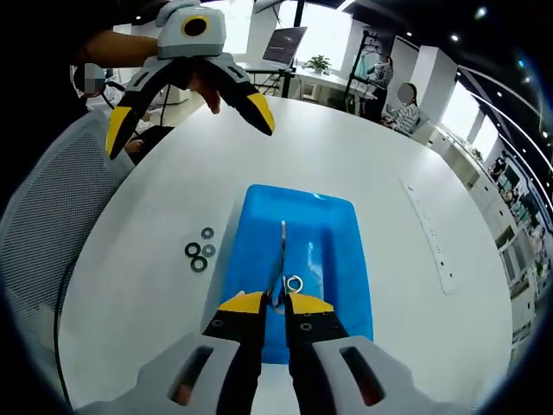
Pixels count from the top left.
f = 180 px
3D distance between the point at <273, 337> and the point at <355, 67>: 7 feet
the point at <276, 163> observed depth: 1 foot
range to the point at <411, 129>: 5 feet
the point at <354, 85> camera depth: 5 feet
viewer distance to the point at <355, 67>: 4 feet
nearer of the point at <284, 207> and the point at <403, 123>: the point at <284, 207>
